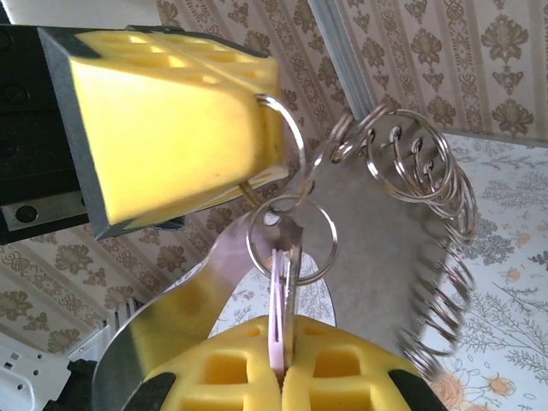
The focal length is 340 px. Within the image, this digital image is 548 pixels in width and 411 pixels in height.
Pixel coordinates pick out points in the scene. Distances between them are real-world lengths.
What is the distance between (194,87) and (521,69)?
24.51 inches

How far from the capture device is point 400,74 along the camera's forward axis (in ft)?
2.35

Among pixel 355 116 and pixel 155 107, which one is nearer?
pixel 155 107

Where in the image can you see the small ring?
(333, 242)

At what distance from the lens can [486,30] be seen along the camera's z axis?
1.680 ft

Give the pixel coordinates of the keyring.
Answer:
(432, 163)

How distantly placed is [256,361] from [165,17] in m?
0.70

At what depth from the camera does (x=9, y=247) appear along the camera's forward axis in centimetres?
61.8

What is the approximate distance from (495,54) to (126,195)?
0.64m

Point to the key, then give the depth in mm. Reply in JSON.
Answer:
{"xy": [276, 330], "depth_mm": 65}

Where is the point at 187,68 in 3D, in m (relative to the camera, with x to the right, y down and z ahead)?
(-0.018, -0.028, 0.069)

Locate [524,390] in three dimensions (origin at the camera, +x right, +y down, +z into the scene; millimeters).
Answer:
(232, 173, 310)

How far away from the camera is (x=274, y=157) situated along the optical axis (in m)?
0.07

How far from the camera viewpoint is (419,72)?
0.67 meters

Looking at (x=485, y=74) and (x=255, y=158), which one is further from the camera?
(x=485, y=74)

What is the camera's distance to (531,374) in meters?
0.32

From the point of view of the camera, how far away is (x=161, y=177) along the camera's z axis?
6.6 centimetres

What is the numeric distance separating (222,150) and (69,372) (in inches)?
18.59

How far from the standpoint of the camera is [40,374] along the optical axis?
0.38 meters

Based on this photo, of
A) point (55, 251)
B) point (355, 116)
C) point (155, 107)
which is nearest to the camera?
point (155, 107)
